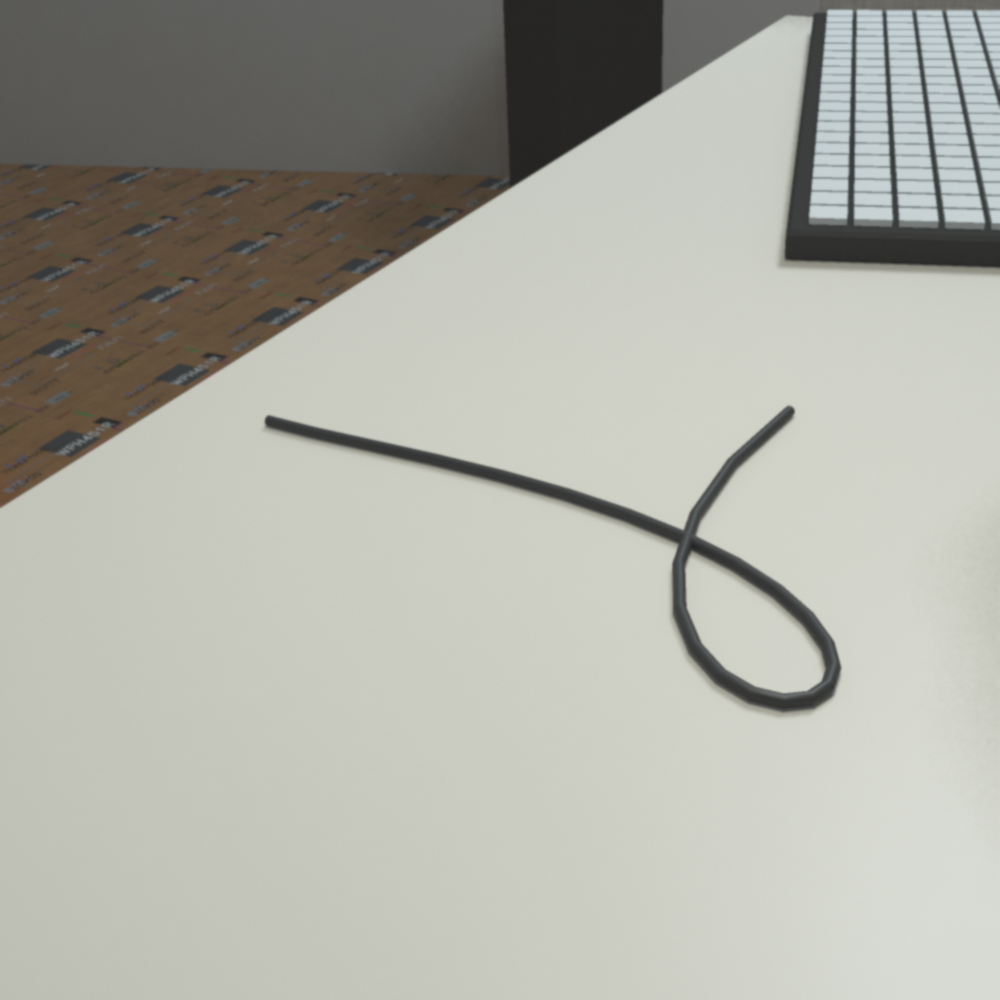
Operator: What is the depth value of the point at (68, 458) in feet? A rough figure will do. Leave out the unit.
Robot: 9
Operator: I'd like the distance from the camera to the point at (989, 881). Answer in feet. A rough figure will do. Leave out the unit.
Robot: 1
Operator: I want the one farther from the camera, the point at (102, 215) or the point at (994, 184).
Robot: point at (102, 215)
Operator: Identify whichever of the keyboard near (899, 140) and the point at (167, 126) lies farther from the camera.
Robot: point at (167, 126)
